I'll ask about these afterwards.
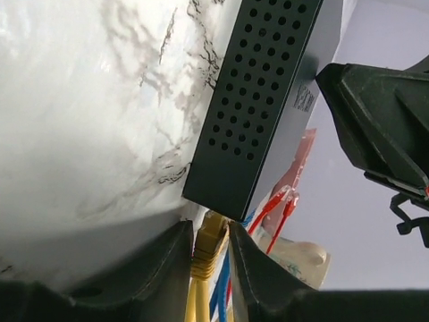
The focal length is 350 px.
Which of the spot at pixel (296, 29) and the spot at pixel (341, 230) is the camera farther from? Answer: the spot at pixel (341, 230)
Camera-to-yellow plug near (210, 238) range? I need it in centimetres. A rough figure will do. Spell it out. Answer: fifteen centimetres
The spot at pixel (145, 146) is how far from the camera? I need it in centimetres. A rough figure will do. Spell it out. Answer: nine centimetres
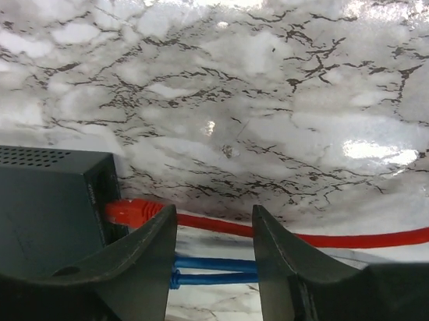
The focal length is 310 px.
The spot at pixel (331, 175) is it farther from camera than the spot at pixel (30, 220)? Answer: nope
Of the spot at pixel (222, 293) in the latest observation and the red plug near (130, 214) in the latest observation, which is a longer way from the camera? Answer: the spot at pixel (222, 293) in the latest observation
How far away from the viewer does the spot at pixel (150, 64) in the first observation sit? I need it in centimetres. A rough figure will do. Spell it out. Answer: eight centimetres
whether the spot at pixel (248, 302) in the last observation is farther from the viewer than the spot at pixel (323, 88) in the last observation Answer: yep
